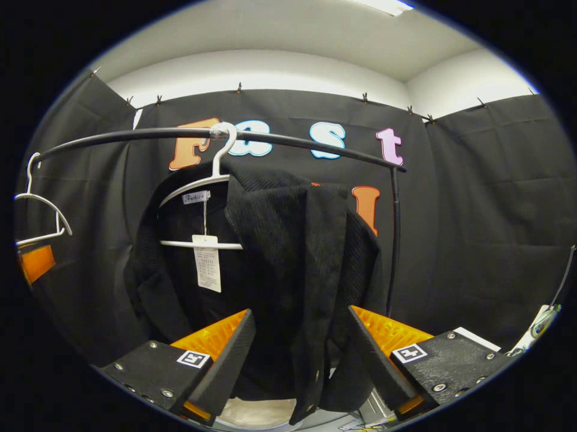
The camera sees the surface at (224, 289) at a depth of 270 mm.
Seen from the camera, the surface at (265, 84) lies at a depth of 1085 mm.
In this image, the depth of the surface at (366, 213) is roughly 1002 mm.
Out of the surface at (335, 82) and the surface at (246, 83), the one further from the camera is the surface at (335, 82).
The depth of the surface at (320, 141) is 1024 mm.
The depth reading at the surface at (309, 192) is 208 mm.
